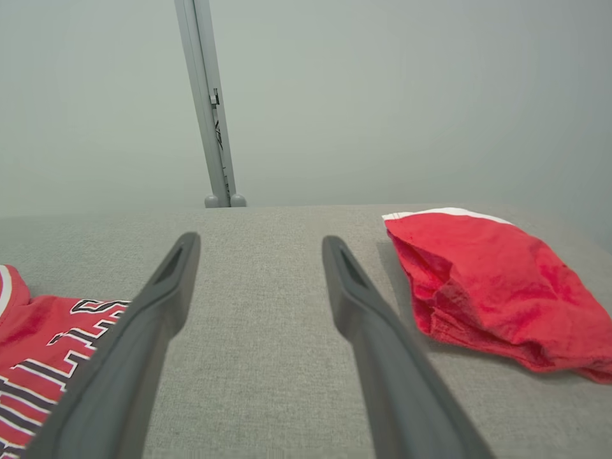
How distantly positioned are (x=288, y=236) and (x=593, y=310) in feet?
0.951

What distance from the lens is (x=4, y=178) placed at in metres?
0.787

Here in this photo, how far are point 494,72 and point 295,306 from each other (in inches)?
24.79

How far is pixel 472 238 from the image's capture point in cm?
31.0

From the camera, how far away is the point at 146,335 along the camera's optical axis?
66 millimetres

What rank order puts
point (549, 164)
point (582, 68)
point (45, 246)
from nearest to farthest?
point (45, 246) < point (582, 68) < point (549, 164)

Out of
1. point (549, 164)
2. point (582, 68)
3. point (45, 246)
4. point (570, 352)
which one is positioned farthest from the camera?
point (549, 164)

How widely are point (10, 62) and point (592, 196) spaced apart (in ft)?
4.507

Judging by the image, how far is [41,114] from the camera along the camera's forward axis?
27.22 inches

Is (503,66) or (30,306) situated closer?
(30,306)

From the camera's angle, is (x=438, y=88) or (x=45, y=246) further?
(x=438, y=88)

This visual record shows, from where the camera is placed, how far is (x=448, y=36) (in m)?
0.607

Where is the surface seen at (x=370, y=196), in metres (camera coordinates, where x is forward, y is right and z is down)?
(0.782, 0.152, -0.080)

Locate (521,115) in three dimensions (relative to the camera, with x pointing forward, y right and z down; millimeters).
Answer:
(677, 432, -232)

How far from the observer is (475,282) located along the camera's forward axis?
0.260 m

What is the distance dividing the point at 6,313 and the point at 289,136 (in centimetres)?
59.9

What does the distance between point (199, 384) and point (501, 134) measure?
74.5 centimetres

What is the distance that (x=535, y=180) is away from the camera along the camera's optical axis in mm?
745

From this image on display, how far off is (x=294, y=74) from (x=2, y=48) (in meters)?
0.686

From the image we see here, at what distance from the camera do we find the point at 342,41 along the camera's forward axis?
0.614 meters

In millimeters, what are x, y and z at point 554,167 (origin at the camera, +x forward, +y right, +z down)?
(727, 532, -134)

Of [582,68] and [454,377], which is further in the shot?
[582,68]

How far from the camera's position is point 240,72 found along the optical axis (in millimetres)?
645
